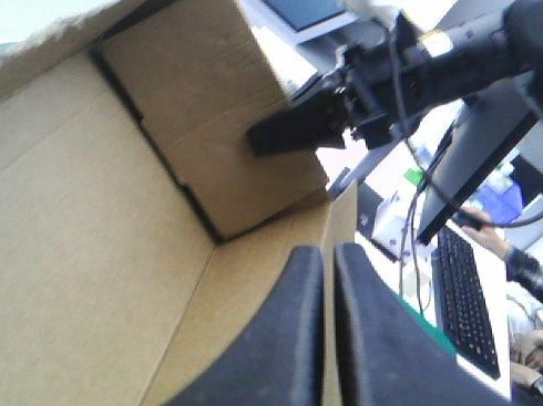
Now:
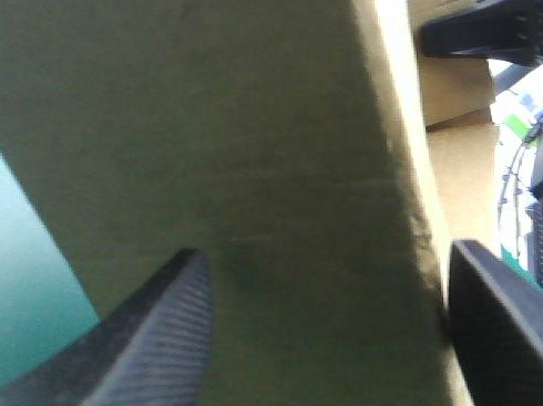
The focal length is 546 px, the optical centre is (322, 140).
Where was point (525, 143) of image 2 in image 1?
[418, 192]
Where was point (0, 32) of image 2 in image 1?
out of view
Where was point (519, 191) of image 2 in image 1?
[417, 241]
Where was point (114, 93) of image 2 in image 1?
out of view
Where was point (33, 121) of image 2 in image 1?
out of view
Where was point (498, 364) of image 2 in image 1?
on the gripper
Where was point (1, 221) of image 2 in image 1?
out of view
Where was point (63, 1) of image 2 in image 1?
out of view
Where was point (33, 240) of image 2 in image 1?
out of view
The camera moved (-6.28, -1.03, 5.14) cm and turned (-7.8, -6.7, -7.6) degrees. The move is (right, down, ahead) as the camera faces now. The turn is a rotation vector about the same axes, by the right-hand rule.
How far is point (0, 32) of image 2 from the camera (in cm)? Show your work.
Same point in image 1: out of view, so can't triangulate
Depth ≈ 10.9 cm
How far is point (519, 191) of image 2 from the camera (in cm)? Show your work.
Same point in image 1: (417, 241)
Lens distortion: small
Without the rotation = (417, 241) rotated by (7.8, 6.7, 7.6) degrees = (473, 183)
Shift in x = 473 - 519 = -46 px
Pixels from centre = 473 - 322 = 151 px
Depth = (focal length · move right - pixels from centre · move ahead) / shift = (546 · (-6.28) - 151 · 5.14) / (-46) = (-3428.88 - 776.14) / (-46) = -4205.02 / (-46) = 91.4 cm
